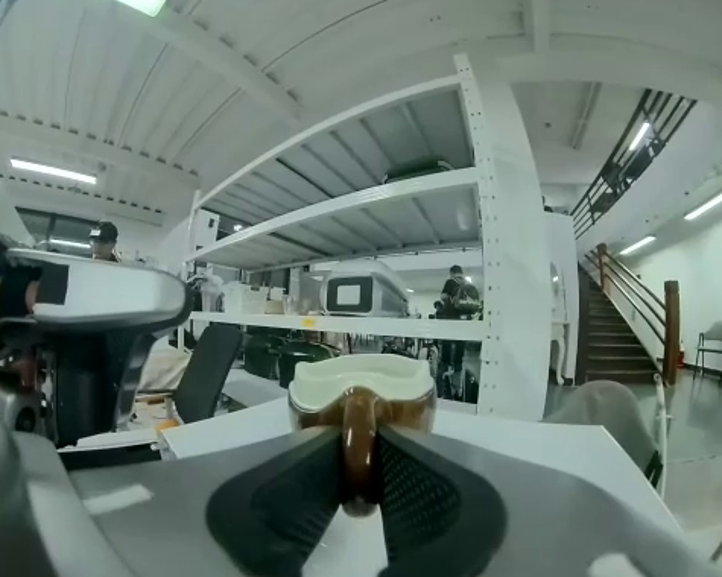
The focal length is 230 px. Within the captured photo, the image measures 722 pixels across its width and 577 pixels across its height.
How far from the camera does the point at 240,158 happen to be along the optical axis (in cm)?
238.1

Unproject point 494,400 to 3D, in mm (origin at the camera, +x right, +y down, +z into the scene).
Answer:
(324, 265, 465)

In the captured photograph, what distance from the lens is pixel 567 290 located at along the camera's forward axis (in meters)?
2.187

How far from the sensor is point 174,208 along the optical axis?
345.5 cm

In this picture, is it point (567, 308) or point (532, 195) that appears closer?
point (532, 195)

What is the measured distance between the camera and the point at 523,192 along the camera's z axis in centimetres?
85.2

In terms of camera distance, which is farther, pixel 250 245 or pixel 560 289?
pixel 560 289

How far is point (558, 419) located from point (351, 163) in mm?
1554

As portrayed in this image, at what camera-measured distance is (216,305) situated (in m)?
4.536

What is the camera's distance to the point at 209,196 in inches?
56.64

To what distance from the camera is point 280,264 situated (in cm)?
178.7

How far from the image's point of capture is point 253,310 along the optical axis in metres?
1.643

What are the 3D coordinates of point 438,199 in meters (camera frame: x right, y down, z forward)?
(0.260, -0.306, 0.741)

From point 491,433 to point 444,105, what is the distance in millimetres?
1050

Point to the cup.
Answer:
[361,380]

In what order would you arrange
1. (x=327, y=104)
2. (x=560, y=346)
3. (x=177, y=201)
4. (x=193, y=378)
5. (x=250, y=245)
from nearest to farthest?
(x=193, y=378), (x=250, y=245), (x=327, y=104), (x=560, y=346), (x=177, y=201)

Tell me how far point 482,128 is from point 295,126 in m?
1.834

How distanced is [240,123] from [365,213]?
2096 millimetres
